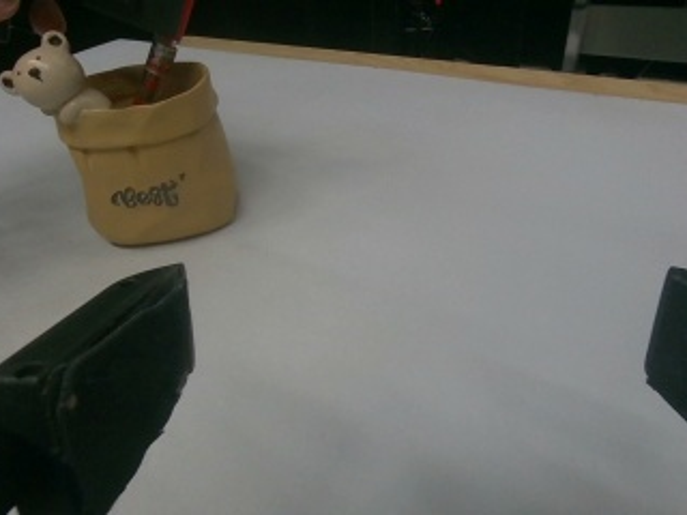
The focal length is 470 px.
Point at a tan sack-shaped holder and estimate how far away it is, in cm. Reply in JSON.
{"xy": [149, 149], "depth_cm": 22.2}
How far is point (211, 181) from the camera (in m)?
0.247
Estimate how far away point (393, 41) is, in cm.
170.2
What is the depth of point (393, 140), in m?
0.332
